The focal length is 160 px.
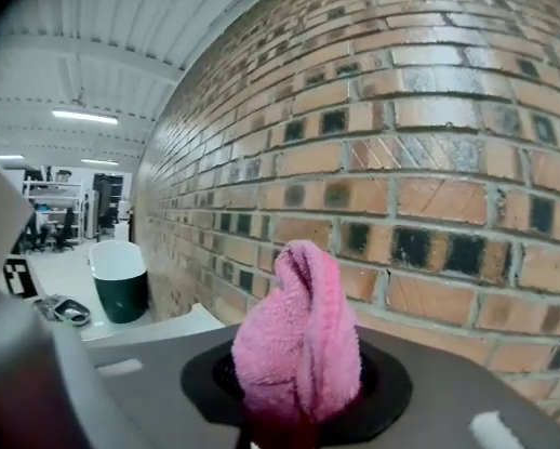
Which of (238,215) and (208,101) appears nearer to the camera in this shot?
(238,215)

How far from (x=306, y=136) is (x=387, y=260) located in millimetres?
237

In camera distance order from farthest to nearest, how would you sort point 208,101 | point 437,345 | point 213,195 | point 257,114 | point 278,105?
point 208,101 > point 213,195 > point 257,114 > point 278,105 > point 437,345

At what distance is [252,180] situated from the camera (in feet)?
1.163

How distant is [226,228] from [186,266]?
0.349 metres

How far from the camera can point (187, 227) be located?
60.4 centimetres

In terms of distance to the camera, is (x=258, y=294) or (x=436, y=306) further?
(x=258, y=294)

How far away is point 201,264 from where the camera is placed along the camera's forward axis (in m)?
0.510

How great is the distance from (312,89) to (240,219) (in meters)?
0.308

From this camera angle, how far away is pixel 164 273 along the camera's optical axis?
89.3 centimetres

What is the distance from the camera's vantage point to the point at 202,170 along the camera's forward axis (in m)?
0.537

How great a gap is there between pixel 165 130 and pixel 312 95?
156.6cm

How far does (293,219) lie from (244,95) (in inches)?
16.02

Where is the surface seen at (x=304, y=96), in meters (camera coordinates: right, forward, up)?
(0.041, 0.276, 0.249)

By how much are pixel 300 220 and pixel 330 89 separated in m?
0.242

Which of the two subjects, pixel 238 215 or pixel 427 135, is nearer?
pixel 427 135

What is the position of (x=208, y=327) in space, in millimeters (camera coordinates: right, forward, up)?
(-224, 423, -302)

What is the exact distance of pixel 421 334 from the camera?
13.6cm

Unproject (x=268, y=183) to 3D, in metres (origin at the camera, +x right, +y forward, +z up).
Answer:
(-0.023, 0.321, 0.081)

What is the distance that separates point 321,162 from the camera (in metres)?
0.247

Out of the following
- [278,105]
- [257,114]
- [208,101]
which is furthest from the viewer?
[208,101]

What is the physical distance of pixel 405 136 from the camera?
16.6 cm

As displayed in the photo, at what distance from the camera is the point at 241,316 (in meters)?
0.366
